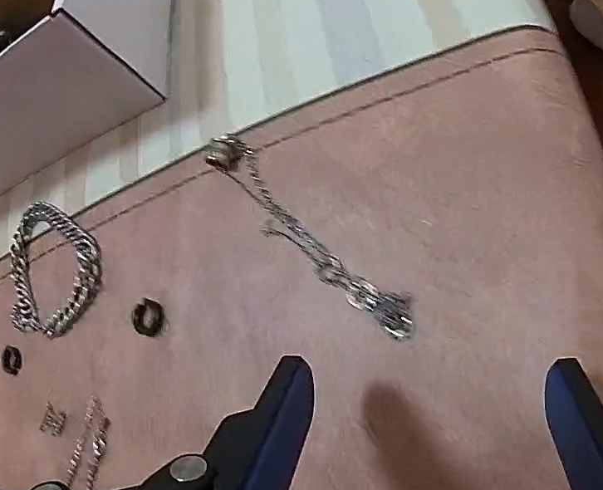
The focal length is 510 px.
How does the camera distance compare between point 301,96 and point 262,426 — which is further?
point 301,96

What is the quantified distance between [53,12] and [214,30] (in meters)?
0.082

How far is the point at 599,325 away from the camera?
0.125 meters

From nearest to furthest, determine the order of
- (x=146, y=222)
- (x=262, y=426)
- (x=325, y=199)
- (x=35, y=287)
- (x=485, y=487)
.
(x=262, y=426) → (x=485, y=487) → (x=325, y=199) → (x=146, y=222) → (x=35, y=287)

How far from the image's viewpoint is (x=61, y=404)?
200 millimetres

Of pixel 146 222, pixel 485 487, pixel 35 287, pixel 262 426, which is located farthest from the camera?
pixel 35 287

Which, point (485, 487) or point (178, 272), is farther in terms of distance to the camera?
point (178, 272)

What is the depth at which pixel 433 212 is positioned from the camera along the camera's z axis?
0.153m

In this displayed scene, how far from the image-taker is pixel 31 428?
20.6 cm

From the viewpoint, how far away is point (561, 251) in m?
0.134

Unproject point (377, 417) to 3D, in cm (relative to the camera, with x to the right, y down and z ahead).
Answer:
(2.1, 5.1, 14.4)

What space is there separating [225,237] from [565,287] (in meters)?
0.115

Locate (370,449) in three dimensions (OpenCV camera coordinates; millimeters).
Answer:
(18, 61, 143)

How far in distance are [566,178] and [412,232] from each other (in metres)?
0.051

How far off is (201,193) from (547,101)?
12.8 centimetres

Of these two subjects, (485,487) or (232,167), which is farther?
(232,167)

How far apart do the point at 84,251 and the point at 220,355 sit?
0.085 meters

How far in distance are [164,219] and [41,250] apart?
3.24 inches

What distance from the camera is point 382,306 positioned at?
152 mm

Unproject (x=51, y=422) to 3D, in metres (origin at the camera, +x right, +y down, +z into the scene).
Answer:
(-0.116, 0.076, 0.200)

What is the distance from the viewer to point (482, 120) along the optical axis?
15.5 cm

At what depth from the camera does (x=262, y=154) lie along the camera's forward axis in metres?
0.185

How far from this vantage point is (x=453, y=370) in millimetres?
139
